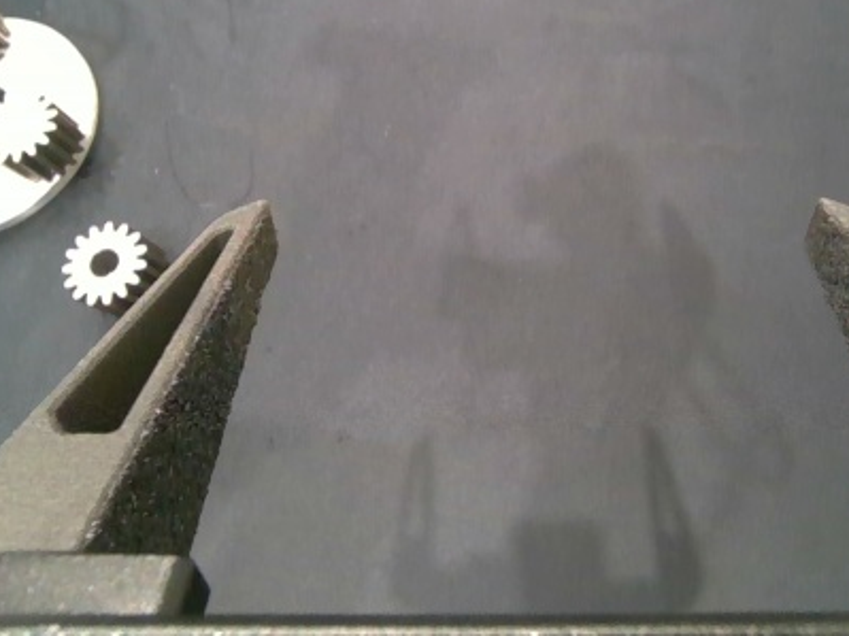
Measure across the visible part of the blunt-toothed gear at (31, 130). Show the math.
Actual size: about 3.8 cm
Edges: (10, 167), (48, 103)
Size in the image = sqrt((48 - 10)^2 + (167 - 103)^2) = 74 px
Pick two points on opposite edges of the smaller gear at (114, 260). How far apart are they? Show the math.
Actual size: about 4.0 cm
Edges: (82, 301), (136, 233)
Size in the image = sqrt((136 - 82)^2 + (301 - 233)^2) = 87 px
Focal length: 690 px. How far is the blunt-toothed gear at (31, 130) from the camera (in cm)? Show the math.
Depth = focal length * actual size / size in the image = 690 * 3.8 / 74 = 35.4 cm
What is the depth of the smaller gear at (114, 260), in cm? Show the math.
Depth = focal length * actual size / size in the image = 690 * 4.0 / 87 = 31.7 cm
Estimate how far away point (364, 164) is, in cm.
36.8
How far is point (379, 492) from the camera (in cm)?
31.4
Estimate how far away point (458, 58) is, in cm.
38.6
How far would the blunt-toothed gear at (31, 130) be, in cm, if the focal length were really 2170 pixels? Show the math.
Depth = focal length * actual size / size in the image = 2170 * 3.8 / 74 = 111.4 cm
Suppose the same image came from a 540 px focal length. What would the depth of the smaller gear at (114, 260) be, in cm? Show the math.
Depth = focal length * actual size / size in the image = 540 * 4.0 / 87 = 24.8 cm
